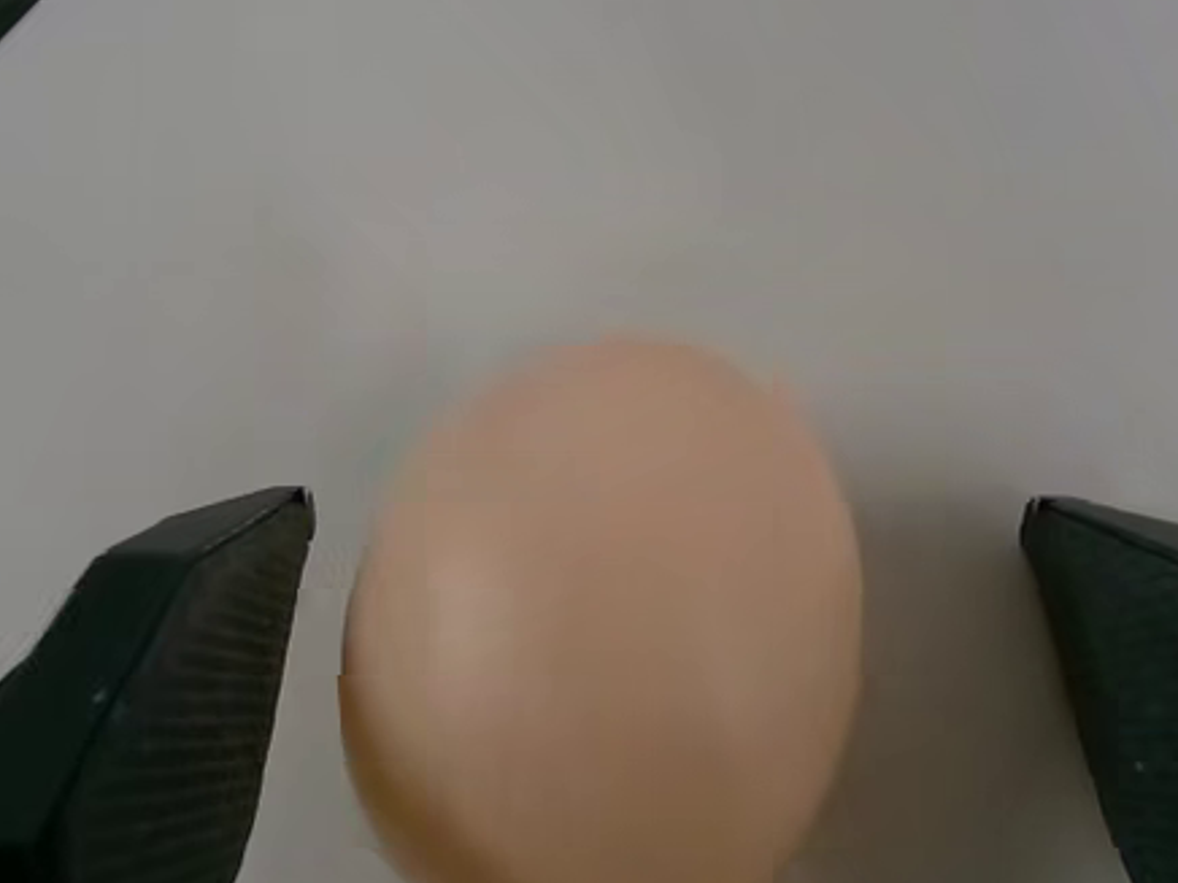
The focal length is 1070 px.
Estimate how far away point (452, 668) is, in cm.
7.7
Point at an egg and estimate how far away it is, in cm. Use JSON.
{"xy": [603, 646], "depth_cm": 7.6}
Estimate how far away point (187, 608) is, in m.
0.072
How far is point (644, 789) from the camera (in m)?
0.075
